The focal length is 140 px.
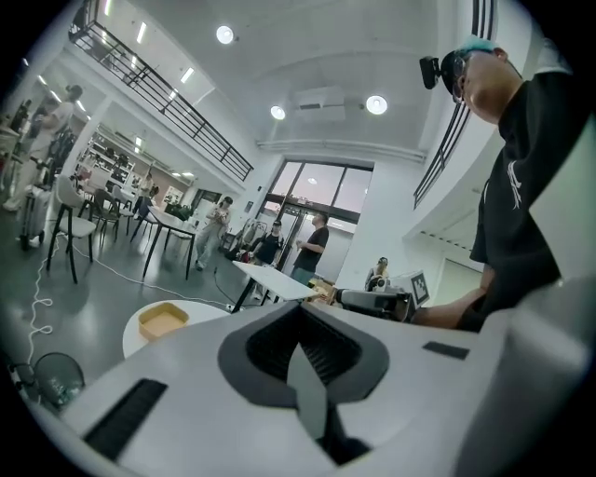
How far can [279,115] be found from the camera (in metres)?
3.612

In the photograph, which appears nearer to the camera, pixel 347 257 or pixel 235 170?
pixel 347 257

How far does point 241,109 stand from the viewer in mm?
3758

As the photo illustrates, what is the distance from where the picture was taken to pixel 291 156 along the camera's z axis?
5.003m

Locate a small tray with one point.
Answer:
(163, 320)

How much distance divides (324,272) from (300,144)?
169.22 inches

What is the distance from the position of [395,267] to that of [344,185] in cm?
272.0

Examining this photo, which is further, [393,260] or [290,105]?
[290,105]

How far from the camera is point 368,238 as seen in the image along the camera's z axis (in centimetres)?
311.9

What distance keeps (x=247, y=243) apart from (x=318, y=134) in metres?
4.364

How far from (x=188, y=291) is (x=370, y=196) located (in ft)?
13.720

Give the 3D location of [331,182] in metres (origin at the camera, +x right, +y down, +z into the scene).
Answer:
(1.091, -1.711, 4.259)

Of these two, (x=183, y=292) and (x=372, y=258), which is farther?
(x=372, y=258)

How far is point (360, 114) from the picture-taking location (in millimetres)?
2884

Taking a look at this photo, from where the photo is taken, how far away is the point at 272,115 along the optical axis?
3.885 meters

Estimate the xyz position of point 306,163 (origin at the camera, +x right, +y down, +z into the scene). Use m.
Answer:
(0.337, -2.683, 4.877)

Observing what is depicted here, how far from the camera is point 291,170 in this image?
5082 millimetres

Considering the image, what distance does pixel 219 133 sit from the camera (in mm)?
3724
